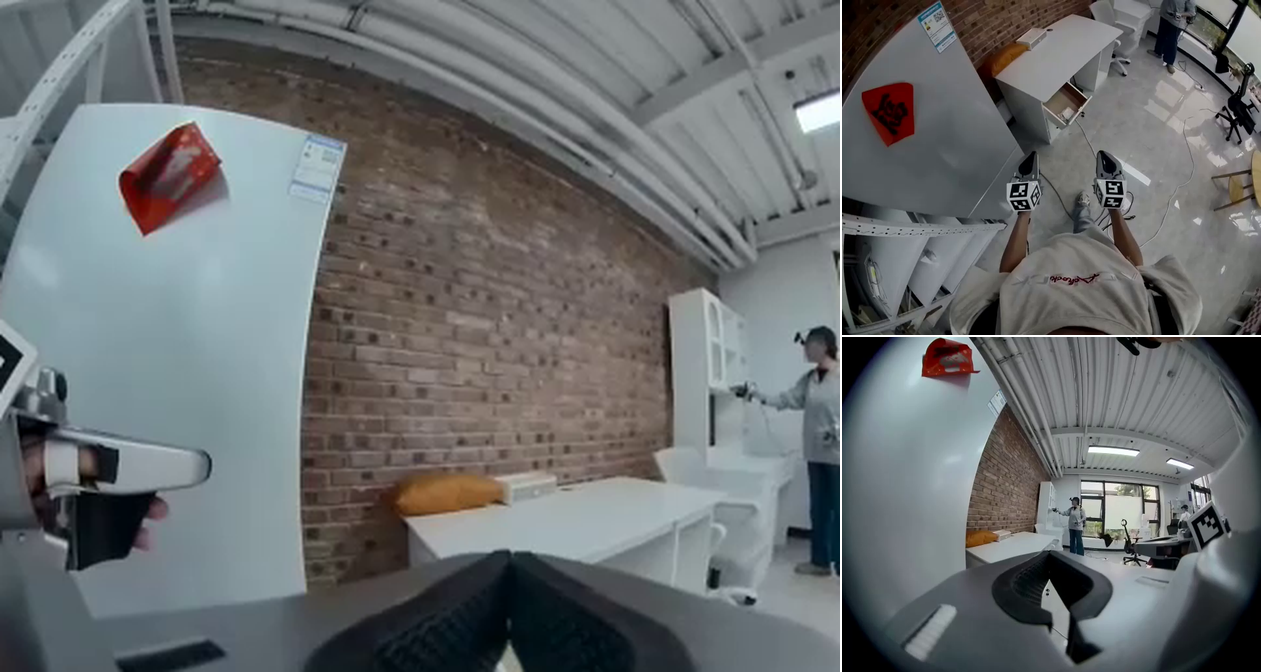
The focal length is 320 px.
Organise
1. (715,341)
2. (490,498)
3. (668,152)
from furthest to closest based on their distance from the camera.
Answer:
(668,152)
(715,341)
(490,498)

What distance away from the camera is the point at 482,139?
150.9cm

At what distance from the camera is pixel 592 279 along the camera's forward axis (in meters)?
1.601

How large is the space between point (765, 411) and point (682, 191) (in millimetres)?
2057

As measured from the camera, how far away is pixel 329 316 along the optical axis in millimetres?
1112

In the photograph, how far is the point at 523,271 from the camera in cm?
143.3

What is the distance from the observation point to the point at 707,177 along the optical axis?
1.813m

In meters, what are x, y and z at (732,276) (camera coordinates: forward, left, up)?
(2.247, -2.974, 0.728)

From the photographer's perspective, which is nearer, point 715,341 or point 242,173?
point 242,173

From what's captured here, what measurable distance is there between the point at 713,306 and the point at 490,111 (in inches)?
72.55

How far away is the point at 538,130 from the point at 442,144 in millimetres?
632

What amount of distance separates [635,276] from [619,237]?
0.289m

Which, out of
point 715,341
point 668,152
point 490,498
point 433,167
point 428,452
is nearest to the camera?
point 490,498

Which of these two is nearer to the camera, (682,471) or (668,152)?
(682,471)

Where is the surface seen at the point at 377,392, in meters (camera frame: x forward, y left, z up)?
(1.111, 0.149, -0.186)

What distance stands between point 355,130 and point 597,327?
1453mm

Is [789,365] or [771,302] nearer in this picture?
[789,365]

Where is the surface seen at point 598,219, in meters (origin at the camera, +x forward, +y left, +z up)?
(1.737, -1.033, 0.749)

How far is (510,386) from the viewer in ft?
4.239

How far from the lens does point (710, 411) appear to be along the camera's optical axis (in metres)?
1.847

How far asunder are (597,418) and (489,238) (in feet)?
3.389

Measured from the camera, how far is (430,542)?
0.716m

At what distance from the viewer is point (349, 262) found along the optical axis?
3.834ft
